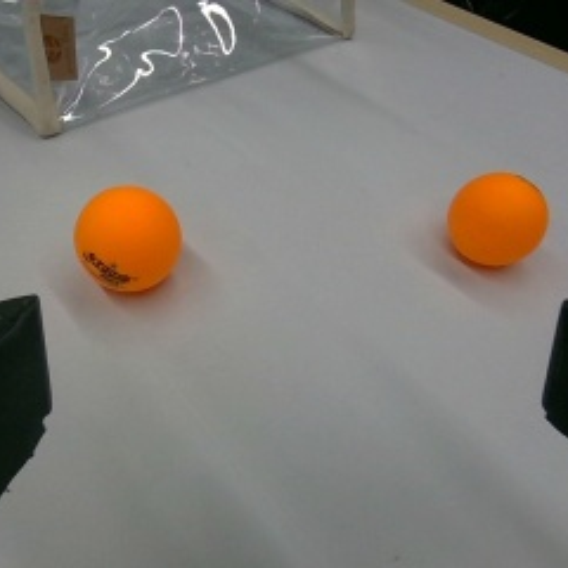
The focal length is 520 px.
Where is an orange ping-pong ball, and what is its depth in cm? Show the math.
Pixel: (128, 235)
Edges: (74, 237), (181, 237)
Span in pixels = 181 - 74 = 107 px
True span ≈ 3.8 cm
Distance from the camera = focal length × true span / span in pixels = 520 × 3.8 / 107 = 18.5 cm
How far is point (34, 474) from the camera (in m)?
0.16
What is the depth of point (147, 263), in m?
0.18
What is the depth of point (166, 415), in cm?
17.2
